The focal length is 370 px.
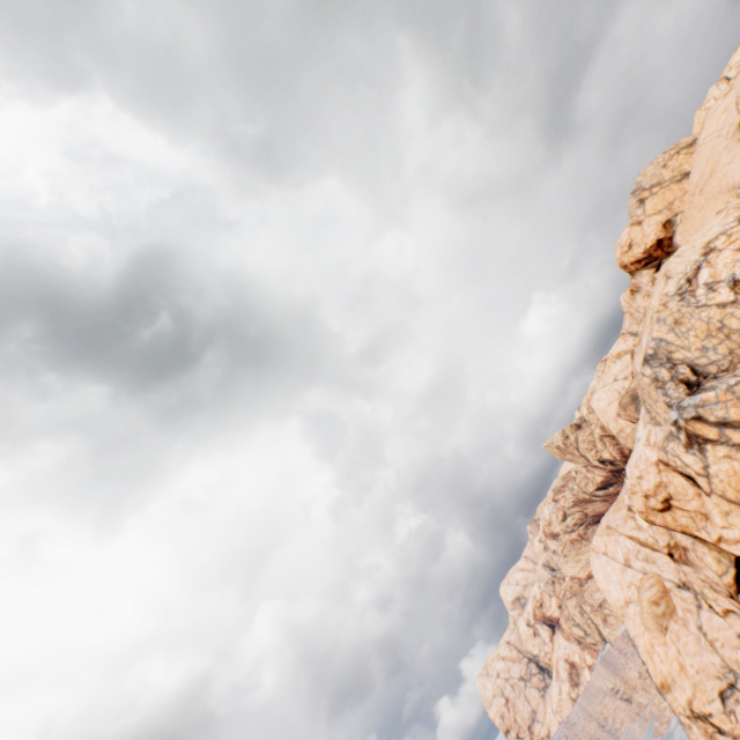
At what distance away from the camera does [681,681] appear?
123ft

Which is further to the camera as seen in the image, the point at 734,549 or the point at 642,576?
the point at 642,576

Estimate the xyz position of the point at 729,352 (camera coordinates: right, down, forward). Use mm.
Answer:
(20149, -1006, 20766)

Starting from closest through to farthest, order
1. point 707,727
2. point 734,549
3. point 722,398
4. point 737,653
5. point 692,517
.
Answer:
1. point 722,398
2. point 734,549
3. point 692,517
4. point 737,653
5. point 707,727

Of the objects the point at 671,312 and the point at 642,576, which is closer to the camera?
the point at 671,312

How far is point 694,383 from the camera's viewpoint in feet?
72.7

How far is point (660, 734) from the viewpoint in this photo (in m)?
55.8

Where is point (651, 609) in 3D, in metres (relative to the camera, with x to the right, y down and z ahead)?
(29.80, 25.39, 39.16)

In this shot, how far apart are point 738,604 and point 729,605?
239 cm

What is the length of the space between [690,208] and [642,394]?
61.4ft

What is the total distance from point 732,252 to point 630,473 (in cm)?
1576

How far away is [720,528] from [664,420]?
688cm

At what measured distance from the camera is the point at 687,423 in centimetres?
2200

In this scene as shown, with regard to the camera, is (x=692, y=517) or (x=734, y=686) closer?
(x=692, y=517)

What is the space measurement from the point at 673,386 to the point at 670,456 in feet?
15.3

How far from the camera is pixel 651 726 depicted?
198 ft

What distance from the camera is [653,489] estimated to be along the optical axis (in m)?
26.2

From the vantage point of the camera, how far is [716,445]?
2136 centimetres

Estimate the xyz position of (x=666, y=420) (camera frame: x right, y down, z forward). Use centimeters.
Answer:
(1930, 327, 2408)

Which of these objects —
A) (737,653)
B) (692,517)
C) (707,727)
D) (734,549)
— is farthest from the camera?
(707,727)

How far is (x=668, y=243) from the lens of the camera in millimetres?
39406

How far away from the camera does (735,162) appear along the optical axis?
26547 millimetres

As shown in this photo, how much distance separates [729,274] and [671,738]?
228ft
